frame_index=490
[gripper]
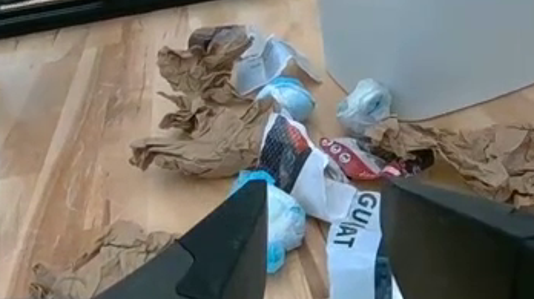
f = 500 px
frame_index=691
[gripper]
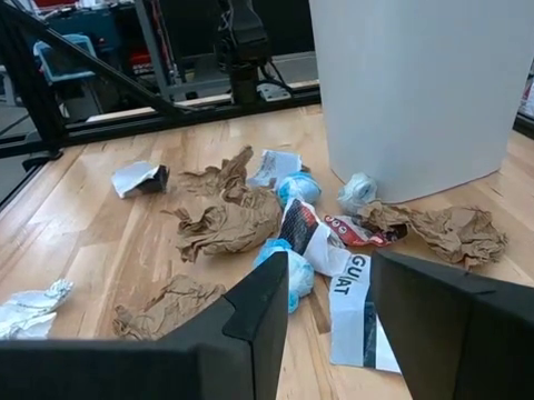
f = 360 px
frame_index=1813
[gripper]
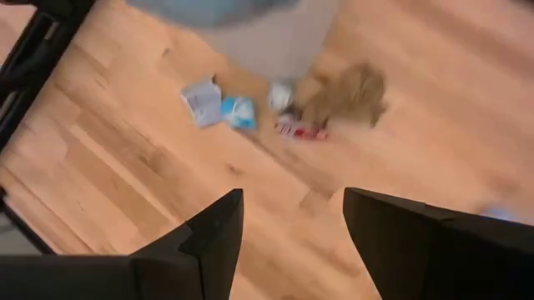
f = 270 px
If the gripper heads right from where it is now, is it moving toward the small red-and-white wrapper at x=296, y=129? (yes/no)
Yes
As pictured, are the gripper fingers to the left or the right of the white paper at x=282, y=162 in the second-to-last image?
Right
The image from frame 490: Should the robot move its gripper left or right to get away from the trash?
Right
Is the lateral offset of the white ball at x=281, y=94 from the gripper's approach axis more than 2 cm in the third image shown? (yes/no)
No
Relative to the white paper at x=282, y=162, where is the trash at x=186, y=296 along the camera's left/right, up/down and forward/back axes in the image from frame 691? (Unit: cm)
7.8 cm left, 13.0 cm down, 14.1 cm back
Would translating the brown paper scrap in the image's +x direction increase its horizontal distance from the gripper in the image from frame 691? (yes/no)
Yes
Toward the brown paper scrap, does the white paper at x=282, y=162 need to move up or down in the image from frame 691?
Down
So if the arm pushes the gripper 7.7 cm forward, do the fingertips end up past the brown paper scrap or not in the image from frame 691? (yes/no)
No
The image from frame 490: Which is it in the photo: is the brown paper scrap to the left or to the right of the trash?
Right
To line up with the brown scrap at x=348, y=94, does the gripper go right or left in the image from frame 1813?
Right
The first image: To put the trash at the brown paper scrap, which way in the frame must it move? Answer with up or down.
Up
